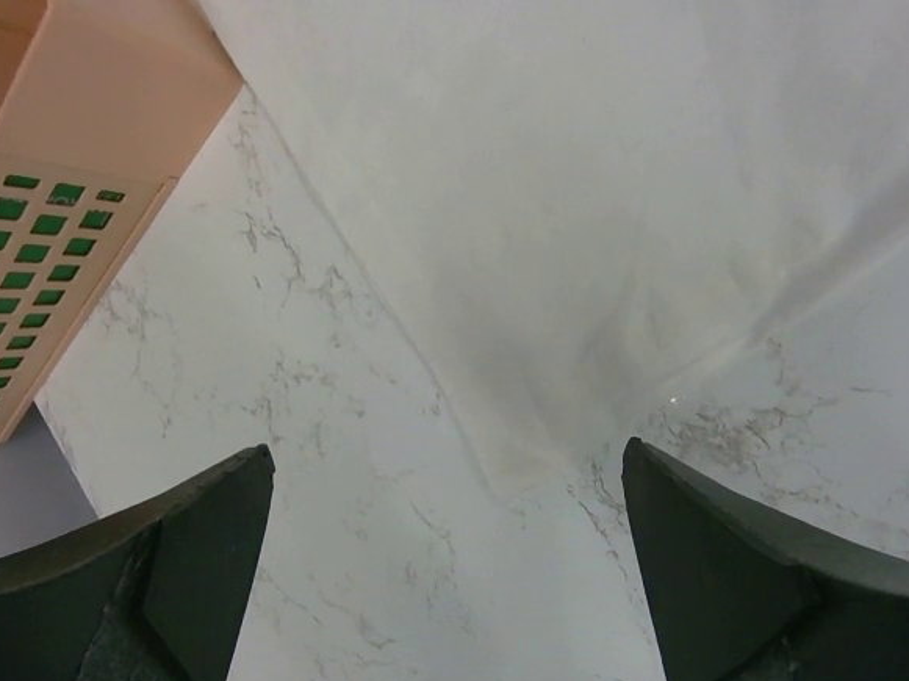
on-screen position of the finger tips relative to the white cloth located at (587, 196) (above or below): Below.
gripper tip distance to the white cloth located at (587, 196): 12.1 cm.
